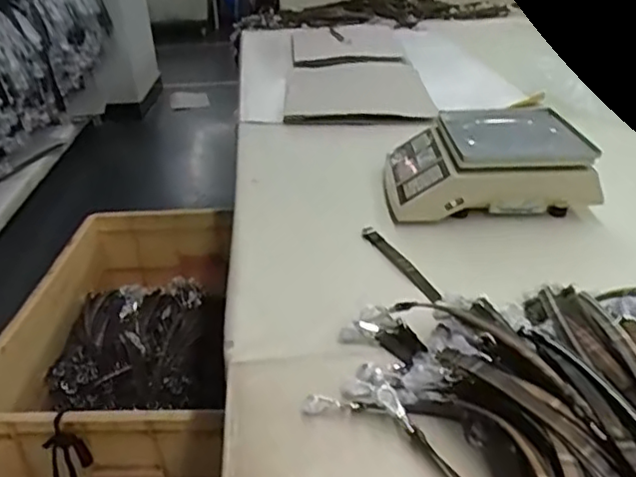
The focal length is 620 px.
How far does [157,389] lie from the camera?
1.35 meters

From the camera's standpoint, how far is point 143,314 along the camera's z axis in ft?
4.91

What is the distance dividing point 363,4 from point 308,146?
152.4 cm

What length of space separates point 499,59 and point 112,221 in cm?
133.6

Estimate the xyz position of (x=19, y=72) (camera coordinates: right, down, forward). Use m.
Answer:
(-1.167, -0.650, 2.426)

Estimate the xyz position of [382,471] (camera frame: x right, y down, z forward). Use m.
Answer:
(0.057, 0.205, 0.546)

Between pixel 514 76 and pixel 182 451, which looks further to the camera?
pixel 514 76

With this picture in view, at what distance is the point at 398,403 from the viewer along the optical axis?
59.8 centimetres

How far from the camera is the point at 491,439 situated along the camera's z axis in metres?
0.56

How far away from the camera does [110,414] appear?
1.04 m

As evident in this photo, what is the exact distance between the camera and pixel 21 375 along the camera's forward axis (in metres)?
1.25

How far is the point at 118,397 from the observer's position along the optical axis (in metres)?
1.33

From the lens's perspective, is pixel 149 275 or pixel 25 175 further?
pixel 25 175

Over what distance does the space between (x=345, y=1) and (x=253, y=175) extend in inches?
69.54

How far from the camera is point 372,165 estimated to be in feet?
3.79

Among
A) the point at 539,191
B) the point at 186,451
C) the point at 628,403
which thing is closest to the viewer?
the point at 628,403

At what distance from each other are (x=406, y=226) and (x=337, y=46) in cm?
124.6

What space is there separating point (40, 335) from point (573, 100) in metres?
1.31

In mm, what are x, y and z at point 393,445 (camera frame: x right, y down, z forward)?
(70, 191, 573)

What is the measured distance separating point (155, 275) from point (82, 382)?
18.63 inches

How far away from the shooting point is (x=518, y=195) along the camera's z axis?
97.1 cm

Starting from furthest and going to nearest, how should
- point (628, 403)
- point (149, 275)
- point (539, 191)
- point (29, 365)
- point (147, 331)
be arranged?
point (149, 275) > point (147, 331) > point (29, 365) > point (539, 191) > point (628, 403)
